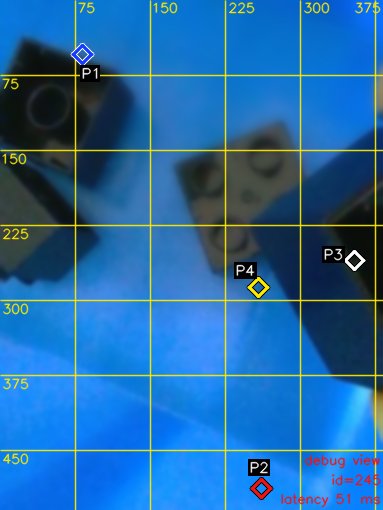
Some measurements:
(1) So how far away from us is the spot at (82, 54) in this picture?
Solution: 18.9 cm
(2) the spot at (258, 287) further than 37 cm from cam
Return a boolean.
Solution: False
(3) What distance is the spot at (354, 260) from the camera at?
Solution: 8.2 cm
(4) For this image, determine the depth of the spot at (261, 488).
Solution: 14.0 cm
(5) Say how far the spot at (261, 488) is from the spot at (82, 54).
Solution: 14.1 cm
